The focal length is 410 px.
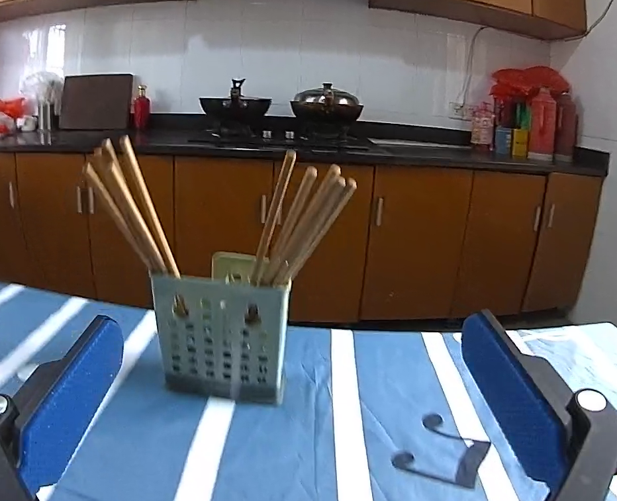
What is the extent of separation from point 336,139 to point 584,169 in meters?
1.184

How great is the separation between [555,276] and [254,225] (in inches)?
56.43

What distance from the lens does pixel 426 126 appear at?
2.034m

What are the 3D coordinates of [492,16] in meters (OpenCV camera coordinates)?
(0.946, -1.140, 1.662)

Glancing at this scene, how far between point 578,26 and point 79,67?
2699 millimetres

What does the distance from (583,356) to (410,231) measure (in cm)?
113.4

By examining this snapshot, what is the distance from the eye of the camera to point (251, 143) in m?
1.560

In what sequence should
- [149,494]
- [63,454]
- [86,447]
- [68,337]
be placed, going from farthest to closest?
[68,337] → [86,447] → [149,494] → [63,454]

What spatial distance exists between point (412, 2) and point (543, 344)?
1.734 metres

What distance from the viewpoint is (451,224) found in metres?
1.609

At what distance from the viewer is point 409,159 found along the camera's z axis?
1513mm

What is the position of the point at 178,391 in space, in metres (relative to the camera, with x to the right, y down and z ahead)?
(-0.141, 0.159, 0.419)

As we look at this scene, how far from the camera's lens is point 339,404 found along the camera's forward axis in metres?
0.428

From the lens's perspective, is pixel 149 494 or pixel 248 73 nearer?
pixel 149 494

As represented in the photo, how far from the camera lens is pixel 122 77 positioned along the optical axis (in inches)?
71.78

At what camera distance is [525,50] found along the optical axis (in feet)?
6.249

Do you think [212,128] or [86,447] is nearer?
[86,447]

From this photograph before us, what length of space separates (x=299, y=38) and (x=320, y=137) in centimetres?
60.4

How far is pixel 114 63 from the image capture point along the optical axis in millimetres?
1836

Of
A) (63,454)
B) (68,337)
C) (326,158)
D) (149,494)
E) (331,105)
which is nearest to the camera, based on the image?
(63,454)

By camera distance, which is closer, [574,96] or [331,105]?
[331,105]

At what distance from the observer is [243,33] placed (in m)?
1.833

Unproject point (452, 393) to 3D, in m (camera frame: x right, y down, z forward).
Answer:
(0.171, 0.174, 0.448)
